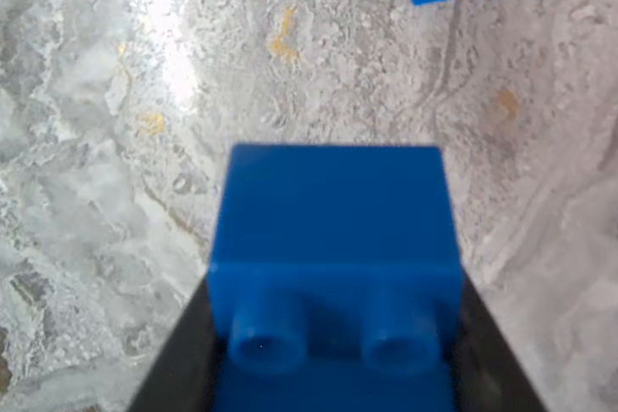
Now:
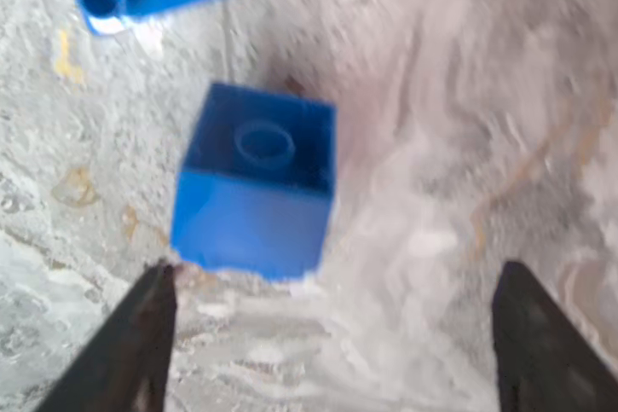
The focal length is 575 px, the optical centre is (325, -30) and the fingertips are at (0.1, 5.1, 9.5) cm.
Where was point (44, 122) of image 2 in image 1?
[242, 101]
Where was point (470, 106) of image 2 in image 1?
out of view
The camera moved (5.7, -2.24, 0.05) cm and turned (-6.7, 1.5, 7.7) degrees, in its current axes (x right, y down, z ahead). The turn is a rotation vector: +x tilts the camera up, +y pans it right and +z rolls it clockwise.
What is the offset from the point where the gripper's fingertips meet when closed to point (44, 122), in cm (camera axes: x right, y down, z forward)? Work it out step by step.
In image 1: (242, 101)
Lens distortion: small
With the camera's turn undone = (242, 101) rotated by (6.7, -1.5, -7.7) degrees = (242, 43)
Disparity in x = 242 − 44 = 198 px
Pixels from centre = 242 − 325 = -83 px
Depth = (focal length × move right − pixels from centre × move ahead) / disparity = (575 × 5.7 − (-83) × 0.05) / 198 = (3277.5 − (-4.15)) / 198 = 3281.65 / 198 = 16.6 cm
Right of the camera ≈ -8.1 cm
Down from the camera ≈ 4.1 cm
Offset = (right, down, depth) − fingertips = (-8.1, 4.1, 16.6) − (0.1, 5.1, 9.5) = (-8.2, -1.0, 7.1) cm
Between the fingers? no
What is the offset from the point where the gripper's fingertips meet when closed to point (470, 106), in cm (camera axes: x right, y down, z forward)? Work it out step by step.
In image 1: out of view, so can't triangulate
Estimated depth ≈ 16.1 cm
Right of the camera ≈ 4.1 cm
Down from the camera ≈ 3.5 cm
Offset = (right, down, depth) − fingertips = (4.1, 3.5, 16.1) − (0.1, 5.1, 9.5) = (4.0, -1.6, 6.6) cm
Between the fingers? no
